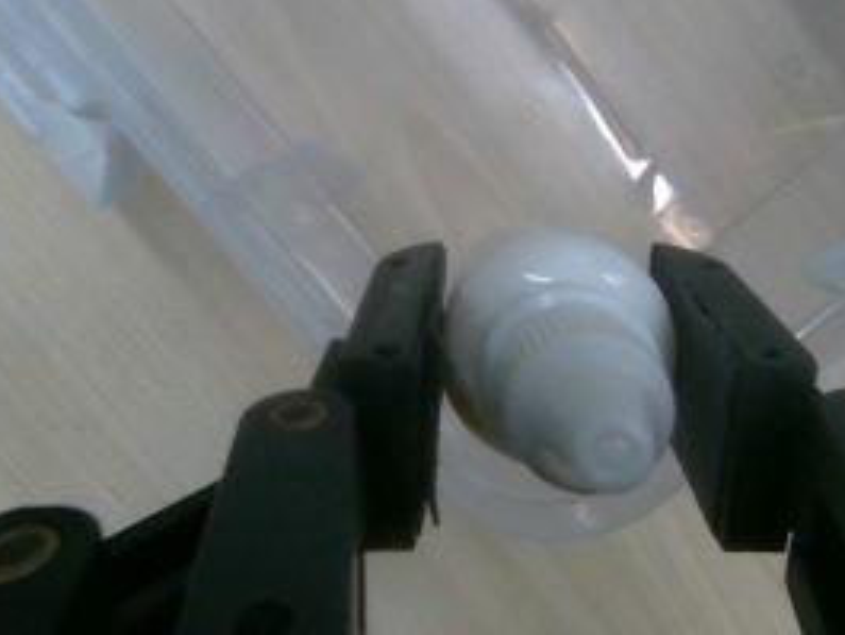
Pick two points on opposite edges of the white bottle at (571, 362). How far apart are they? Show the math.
True size ~ 2.6 cm
Edges: (454, 362), (668, 362)
Size in pixels = 668 - 454 = 214 px
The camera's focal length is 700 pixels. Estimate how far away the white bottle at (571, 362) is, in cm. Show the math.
Depth = focal length * true size / size in pixels = 700 * 2.6 / 214 = 8.5 cm
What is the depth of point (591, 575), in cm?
24.5
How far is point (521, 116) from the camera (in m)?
0.231
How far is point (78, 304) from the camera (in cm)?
23.1
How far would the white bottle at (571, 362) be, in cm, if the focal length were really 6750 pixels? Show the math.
Depth = focal length * true size / size in pixels = 6750 * 2.6 / 214 = 82.0 cm
